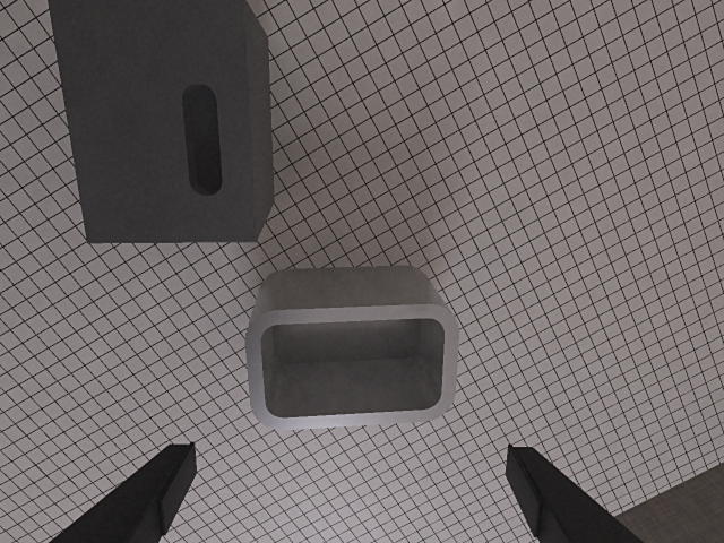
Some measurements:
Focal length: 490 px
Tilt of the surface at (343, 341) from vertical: 90 degrees
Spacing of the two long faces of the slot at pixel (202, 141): 1.0 centimeters
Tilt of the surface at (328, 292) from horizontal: 90 degrees
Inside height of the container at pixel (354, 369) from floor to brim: 4.6 centimeters
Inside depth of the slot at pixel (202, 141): 1.0 centimeters
